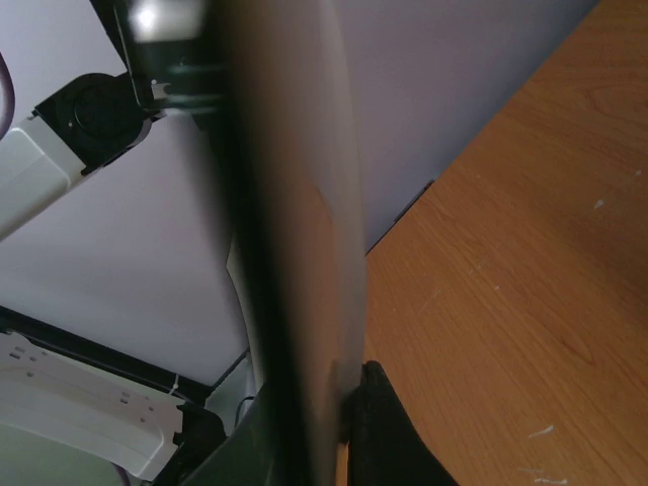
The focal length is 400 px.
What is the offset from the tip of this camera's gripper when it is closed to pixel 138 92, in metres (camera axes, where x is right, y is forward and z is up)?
(-0.117, 0.150, 0.125)

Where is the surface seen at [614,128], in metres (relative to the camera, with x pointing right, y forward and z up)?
(0.257, 0.347, 0.100)

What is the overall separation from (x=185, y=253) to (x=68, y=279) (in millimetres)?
199

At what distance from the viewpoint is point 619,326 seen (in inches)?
10.42

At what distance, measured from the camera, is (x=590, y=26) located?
440 mm

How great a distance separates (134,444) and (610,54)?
615mm

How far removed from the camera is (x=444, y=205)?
1.620 feet

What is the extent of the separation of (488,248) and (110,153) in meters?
0.352

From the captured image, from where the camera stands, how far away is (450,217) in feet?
1.551

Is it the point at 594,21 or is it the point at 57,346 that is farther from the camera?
the point at 57,346

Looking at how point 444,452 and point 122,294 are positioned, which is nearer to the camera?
point 444,452

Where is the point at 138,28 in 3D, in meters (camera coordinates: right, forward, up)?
(-0.110, 0.233, 0.126)

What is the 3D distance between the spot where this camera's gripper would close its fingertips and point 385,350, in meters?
0.369

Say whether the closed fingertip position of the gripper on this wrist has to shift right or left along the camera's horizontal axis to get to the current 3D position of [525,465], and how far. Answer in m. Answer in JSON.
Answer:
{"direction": "right", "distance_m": 0.137}

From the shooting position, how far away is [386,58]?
1.724ft

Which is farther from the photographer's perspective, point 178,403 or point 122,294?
point 122,294

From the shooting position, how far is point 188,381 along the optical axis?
78.8 centimetres

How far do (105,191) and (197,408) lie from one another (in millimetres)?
340

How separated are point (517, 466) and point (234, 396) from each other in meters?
0.546

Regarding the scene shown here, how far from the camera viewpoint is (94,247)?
0.619 meters

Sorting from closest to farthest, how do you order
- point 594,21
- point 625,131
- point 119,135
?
point 119,135 → point 625,131 → point 594,21

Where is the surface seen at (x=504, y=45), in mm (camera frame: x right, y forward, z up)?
(243, 527, 263)

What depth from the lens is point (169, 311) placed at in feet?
2.288

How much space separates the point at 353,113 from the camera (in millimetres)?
560

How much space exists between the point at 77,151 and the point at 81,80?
0.170 feet

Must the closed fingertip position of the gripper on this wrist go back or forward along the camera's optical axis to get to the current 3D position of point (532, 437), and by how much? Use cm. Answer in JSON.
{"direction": "forward", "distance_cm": 17.8}

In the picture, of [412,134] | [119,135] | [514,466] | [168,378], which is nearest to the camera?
[514,466]
